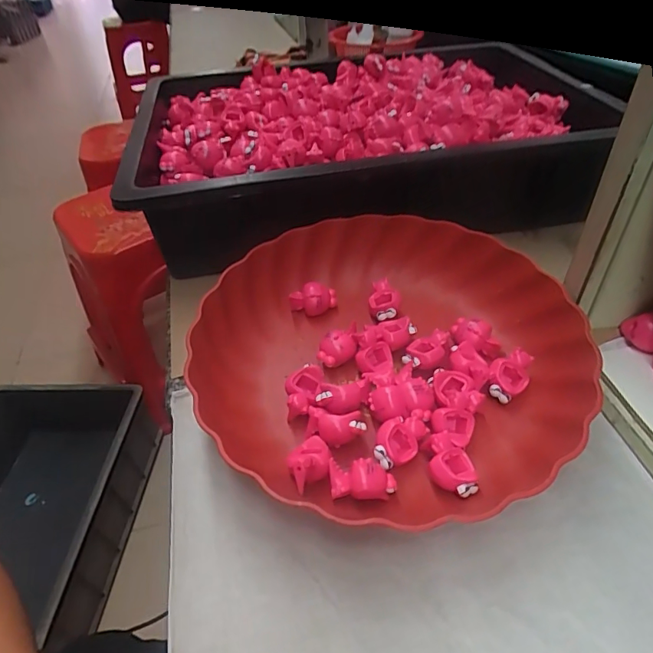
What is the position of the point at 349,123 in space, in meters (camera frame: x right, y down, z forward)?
(0.021, -0.185, 0.435)

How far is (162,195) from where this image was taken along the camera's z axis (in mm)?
354

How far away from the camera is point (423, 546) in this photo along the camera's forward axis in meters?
0.253

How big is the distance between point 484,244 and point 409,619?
0.844ft

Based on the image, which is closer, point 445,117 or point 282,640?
point 282,640

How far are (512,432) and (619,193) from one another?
0.491ft

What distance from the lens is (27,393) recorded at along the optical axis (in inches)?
42.70

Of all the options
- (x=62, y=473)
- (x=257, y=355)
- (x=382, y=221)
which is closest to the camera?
(x=257, y=355)

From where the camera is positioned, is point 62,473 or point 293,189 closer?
point 293,189

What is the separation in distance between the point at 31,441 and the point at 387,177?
1138 mm

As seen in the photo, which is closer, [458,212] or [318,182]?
[318,182]

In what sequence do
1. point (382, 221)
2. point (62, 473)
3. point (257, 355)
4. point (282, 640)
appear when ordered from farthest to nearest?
point (62, 473), point (382, 221), point (257, 355), point (282, 640)

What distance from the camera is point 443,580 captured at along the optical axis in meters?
0.239

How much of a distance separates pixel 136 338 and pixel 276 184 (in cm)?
100.8

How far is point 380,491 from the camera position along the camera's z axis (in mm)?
258

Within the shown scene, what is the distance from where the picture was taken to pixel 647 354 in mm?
311

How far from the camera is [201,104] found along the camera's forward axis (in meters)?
0.516

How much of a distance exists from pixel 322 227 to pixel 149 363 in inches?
40.35

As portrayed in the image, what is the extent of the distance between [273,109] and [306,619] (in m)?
0.437

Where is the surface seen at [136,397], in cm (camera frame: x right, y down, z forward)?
(-40.7, 15.1, 101.6)

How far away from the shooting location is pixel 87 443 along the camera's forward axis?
1.114 meters

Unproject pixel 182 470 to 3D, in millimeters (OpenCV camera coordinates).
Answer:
(-89, 89, 294)

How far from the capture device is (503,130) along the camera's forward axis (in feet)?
1.443
